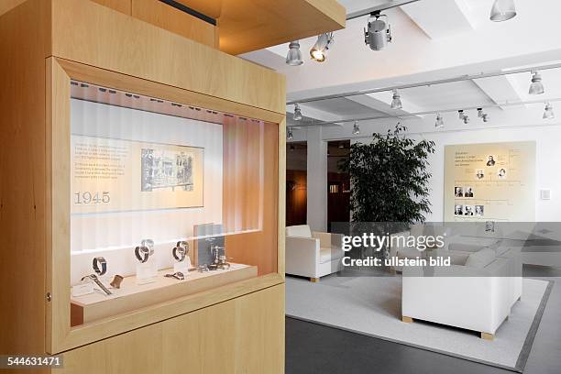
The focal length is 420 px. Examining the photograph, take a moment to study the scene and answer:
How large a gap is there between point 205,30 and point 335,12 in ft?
1.79

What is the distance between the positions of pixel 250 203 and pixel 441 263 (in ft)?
11.2

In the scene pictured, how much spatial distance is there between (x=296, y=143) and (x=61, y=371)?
1008 centimetres

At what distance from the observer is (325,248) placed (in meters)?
7.30

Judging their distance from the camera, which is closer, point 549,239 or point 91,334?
point 91,334

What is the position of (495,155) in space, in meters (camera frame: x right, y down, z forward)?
(4.02, -0.59, 7.90)

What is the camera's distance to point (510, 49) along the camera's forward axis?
372 cm

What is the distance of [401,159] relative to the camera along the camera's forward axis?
802 cm

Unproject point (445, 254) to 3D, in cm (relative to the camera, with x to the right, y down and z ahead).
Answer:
(195, 80, 501)

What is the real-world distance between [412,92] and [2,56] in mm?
6330

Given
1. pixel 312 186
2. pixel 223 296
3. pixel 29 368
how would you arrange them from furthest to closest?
pixel 312 186 → pixel 223 296 → pixel 29 368

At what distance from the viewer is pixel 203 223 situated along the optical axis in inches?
68.9

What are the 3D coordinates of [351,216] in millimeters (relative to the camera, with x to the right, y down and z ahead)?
(1598, 670, 9516)

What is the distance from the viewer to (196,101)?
61.4 inches

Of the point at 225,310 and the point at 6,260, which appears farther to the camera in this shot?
the point at 225,310

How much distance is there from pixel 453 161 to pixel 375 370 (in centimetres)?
594

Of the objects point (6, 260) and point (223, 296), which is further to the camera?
point (223, 296)

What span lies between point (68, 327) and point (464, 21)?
3.79 m

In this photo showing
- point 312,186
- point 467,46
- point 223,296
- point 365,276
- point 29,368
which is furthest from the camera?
point 312,186

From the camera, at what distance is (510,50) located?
3719mm

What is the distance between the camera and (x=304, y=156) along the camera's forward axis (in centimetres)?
1302

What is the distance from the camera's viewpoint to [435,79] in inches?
178

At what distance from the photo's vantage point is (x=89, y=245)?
1.33 m
